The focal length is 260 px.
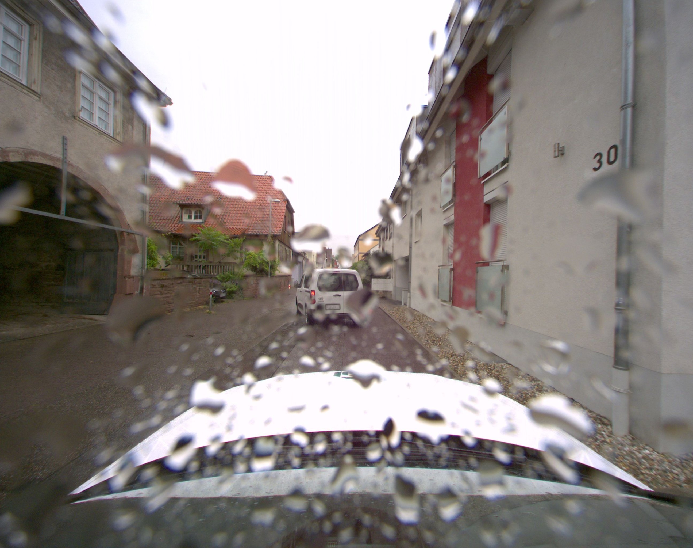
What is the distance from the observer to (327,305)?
295 inches

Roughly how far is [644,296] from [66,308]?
40.2 feet

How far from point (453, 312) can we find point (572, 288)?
4.17m

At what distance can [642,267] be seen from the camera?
98.2 inches

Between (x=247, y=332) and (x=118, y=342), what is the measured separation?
2.58m

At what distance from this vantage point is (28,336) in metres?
5.59

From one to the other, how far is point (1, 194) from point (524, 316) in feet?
45.6

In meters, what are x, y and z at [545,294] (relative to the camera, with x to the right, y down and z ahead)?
(2.81, 0.32, 3.76)

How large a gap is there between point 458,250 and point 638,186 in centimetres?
443

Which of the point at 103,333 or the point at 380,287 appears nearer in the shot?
the point at 103,333

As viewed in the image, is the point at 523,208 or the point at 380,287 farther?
the point at 380,287

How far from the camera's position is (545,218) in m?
3.79

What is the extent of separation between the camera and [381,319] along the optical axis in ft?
30.3

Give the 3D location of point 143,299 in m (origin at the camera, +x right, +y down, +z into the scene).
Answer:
(-6.67, 0.84, 8.32)

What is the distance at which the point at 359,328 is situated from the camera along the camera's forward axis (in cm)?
763

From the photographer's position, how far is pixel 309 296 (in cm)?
750

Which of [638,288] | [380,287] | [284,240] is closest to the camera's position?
[638,288]

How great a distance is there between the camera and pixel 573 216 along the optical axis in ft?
10.9

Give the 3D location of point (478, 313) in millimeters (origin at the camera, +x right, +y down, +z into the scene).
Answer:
(2789, 882, 5704)

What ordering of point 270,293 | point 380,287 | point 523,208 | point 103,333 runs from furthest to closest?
point 380,287 → point 270,293 → point 103,333 → point 523,208

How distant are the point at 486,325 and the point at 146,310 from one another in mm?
9983

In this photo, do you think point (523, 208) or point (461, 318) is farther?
point (461, 318)

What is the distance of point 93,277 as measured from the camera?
7720mm
